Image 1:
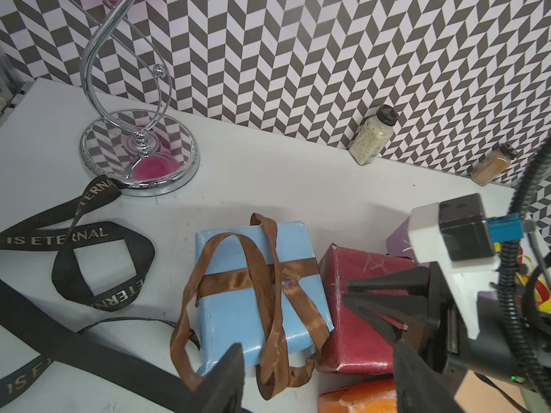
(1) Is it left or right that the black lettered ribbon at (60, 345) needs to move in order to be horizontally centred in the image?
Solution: right
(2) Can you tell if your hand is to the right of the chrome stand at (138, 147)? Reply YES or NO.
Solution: YES
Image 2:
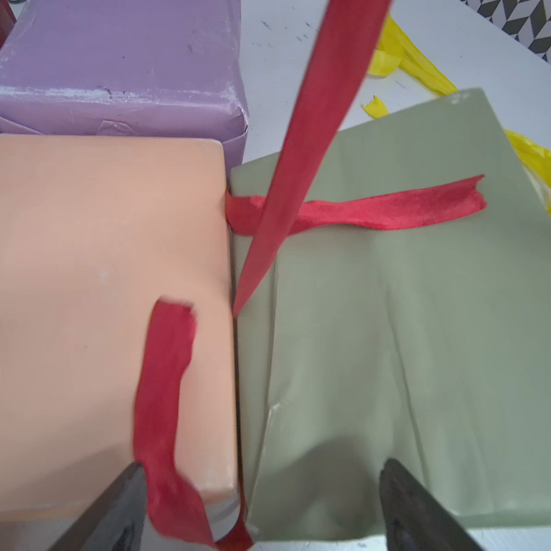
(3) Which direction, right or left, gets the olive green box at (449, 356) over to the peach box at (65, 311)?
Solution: left
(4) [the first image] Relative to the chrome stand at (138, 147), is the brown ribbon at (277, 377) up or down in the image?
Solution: down
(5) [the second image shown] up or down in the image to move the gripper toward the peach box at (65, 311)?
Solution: up
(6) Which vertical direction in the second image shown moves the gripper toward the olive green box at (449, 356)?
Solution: up
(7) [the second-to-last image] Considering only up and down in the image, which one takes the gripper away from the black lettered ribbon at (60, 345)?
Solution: up
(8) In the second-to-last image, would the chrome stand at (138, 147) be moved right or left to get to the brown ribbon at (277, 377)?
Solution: right
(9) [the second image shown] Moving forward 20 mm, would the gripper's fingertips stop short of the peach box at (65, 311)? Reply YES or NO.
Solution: YES
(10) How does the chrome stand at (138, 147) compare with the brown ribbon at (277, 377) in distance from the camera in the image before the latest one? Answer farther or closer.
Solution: farther
